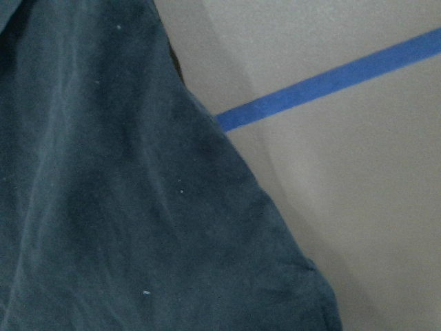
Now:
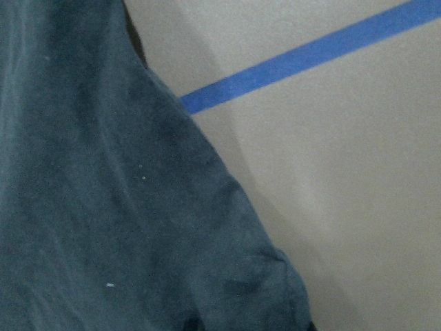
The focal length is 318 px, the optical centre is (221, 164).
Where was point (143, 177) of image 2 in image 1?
[181, 191]
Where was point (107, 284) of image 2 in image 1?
[144, 291]
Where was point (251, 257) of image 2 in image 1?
[282, 265]
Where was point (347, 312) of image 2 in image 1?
[374, 317]
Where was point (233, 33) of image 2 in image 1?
[266, 57]
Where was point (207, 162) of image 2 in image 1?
[241, 177]
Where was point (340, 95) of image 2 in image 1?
[367, 115]
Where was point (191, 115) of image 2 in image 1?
[226, 132]
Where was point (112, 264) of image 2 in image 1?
[149, 270]
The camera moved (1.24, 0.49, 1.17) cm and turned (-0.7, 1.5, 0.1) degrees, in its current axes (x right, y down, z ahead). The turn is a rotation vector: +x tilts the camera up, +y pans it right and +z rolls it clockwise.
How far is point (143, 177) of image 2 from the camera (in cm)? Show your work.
In image 1: (181, 191)
Lens distortion: small
With the camera's turn undone = (181, 191) rotated by (0.7, -1.5, -0.1) degrees = (173, 187)
Shift in x = 173 - 143 = 30 px
Pixels from centre = 173 - 221 = -48 px
Depth = (focal length * move right - pixels from centre * move ahead) / shift = (318 * 1.24 - (-48) * 1.17) / 30 = (394.32 - (-56.16)) / 30 = 450.48 / 30 = 15.0 cm
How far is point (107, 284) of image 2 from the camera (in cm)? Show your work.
In image 1: (144, 291)
Lens distortion: small
With the camera's turn undone = (144, 291) rotated by (0.7, -1.5, -0.1) degrees = (136, 287)
Shift in x = 136 - 107 = 29 px
Pixels from centre = 136 - 221 = -85 px
Depth = (focal length * move right - pixels from centre * move ahead) / shift = (318 * 1.24 - (-85) * 1.17) / 29 = (394.32 - (-99.45)) / 29 = 493.77 / 29 = 17.0 cm
